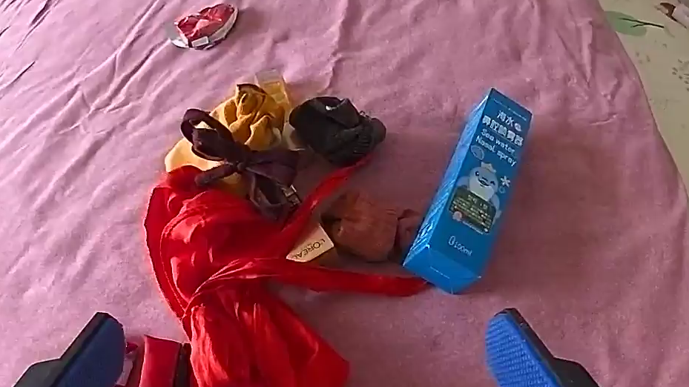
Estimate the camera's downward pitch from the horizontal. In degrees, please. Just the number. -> 56
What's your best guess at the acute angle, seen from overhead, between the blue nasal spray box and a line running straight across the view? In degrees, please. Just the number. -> 62
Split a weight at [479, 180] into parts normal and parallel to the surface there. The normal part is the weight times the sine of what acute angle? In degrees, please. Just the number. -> 71
